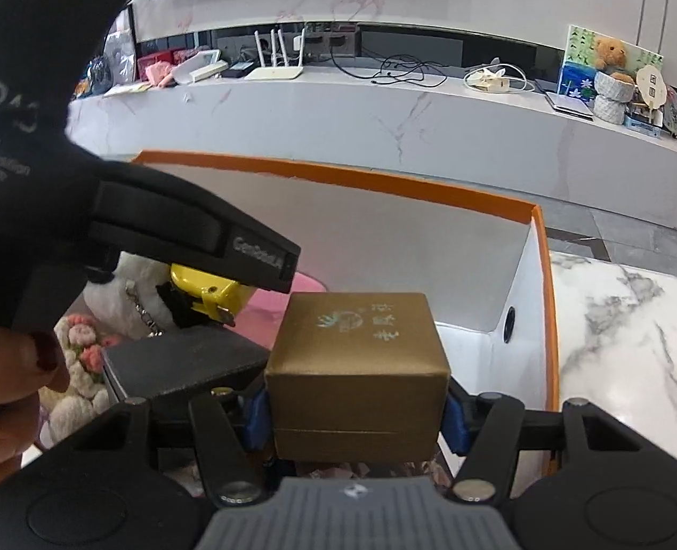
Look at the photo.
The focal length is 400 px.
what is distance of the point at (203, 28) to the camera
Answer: ~4.6 feet.
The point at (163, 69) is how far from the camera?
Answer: ~4.6 feet.
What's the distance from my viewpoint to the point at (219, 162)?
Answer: ~0.9 feet.
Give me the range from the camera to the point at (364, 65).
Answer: ~4.4 feet.
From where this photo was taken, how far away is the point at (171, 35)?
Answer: ~4.8 feet.
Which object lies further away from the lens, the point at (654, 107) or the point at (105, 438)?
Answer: The point at (654, 107).
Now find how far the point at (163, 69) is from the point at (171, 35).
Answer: ~0.8 feet.
